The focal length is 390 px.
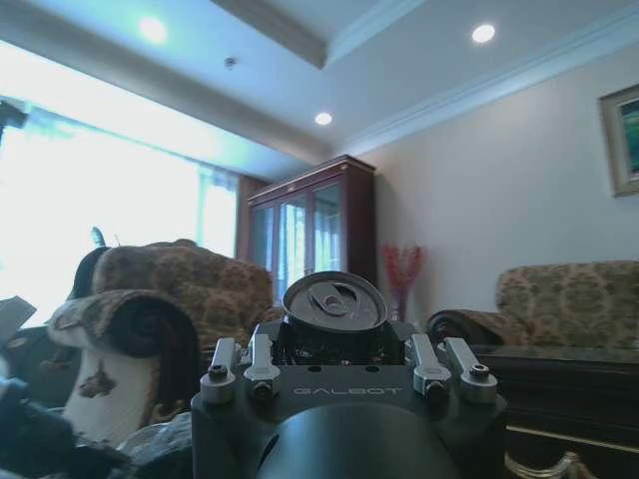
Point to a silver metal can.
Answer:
(333, 300)

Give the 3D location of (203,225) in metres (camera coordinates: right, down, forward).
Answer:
(-1.201, -0.189, 4.217)

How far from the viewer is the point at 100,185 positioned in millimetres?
3605

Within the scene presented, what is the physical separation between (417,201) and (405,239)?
341 mm

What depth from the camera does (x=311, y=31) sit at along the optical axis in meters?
2.783

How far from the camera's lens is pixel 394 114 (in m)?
3.624

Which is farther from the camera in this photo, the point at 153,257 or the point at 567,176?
the point at 567,176

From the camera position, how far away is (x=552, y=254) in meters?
2.508

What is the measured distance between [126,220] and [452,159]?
3008 mm

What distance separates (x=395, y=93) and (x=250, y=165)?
177.0 centimetres

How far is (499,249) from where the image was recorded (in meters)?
2.762

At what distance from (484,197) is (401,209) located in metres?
0.744

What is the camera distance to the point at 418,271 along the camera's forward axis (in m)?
3.206

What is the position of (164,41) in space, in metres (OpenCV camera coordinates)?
(-1.071, -1.437, 2.761)

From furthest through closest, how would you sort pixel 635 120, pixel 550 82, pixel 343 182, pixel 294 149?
pixel 294 149 → pixel 343 182 → pixel 550 82 → pixel 635 120

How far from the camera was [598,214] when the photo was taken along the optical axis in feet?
7.750

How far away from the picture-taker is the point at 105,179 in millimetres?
3639

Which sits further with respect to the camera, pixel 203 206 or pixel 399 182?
pixel 203 206
